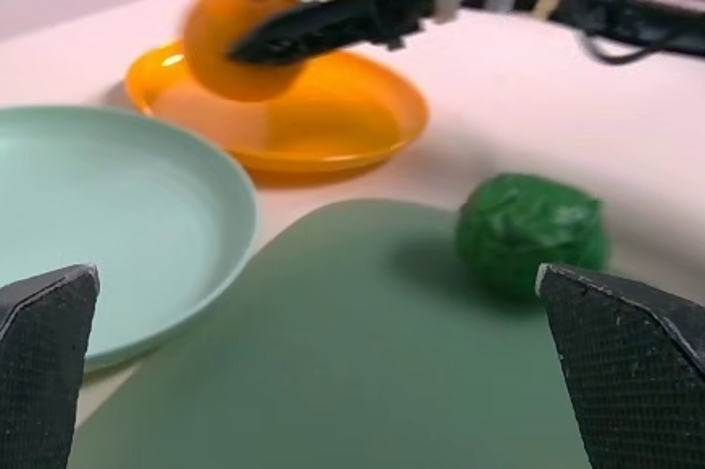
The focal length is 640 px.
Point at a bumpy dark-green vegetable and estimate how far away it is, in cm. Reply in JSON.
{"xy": [521, 221], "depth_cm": 26.5}
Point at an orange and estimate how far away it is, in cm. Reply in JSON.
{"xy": [241, 2], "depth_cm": 32.1}
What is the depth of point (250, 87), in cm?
34.5
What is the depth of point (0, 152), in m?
0.350
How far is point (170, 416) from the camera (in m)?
0.221
